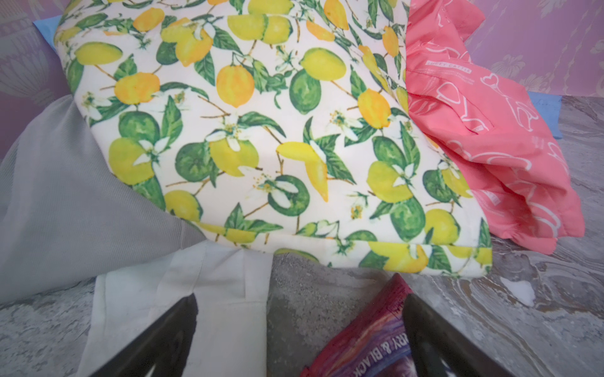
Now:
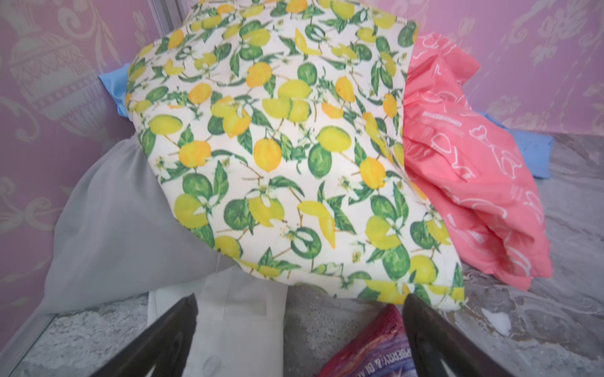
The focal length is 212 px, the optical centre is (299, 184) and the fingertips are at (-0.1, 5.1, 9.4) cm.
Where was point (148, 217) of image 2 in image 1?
[86, 181]
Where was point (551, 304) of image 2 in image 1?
[576, 268]
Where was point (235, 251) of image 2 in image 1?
[192, 210]
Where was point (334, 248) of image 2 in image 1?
[327, 202]
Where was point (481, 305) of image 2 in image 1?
[499, 274]
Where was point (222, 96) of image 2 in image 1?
[177, 19]
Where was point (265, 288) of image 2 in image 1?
[245, 266]
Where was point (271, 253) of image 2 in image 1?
[241, 211]
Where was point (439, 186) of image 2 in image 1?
[447, 141]
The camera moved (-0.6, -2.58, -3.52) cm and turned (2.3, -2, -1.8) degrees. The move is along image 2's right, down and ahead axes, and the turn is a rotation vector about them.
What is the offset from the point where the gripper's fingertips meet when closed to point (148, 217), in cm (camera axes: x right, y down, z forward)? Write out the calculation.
Match in image 1: (86, 181)
Lens distortion: small
Corrected for the turn = (86, 181) rotated by (-2.3, 2, 1.8) degrees = (101, 183)
Shift in x = 101 − 148 = -47 px
Pixels from centre = 101 − 299 = -198 px
Depth = (focal length × move right − pixels from centre × move ahead) / shift = (212 × (-0.6) − (-198) × (-3.52)) / (-47) = (-127.2 − 696.96) / (-47) = -824.16 / (-47) = 17.5 cm
Right of the camera ≈ -12.5 cm
Down from the camera ≈ 2.5 cm
Offset = (right, down, depth) − fingertips = (-12.5, 2.5, 17.5) − (-0.1, 5.1, 9.4) = (-12.4, -2.6, 8.1) cm
If I closed now, would that point be between the fingertips? no
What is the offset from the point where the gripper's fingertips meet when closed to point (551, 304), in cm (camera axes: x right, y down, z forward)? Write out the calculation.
Match in image 1: (576, 268)
Lens distortion: small
Corrected for the turn = (576, 268) rotated by (-2.3, 2, 1.8) degrees = (599, 292)
Shift in x = 599 − 551 = 48 px
Pixels from centre = 599 − 299 = 300 px
Depth = (focal length × move right − pixels from centre × move ahead) / shift = (212 × (-0.6) − 300 × (-3.52)) / 48 = (-127.2 − (-1056)) / 48 = 928.8 / 48 = 19.3 cm
Right of the camera ≈ 23.0 cm
Down from the camera ≈ 10.1 cm
Offset = (right, down, depth) − fingertips = (23.0, 10.1, 19.3) − (-0.1, 5.1, 9.4) = (23.1, 5.0, 9.9) cm
If I closed now, would that point be between the fingertips? no
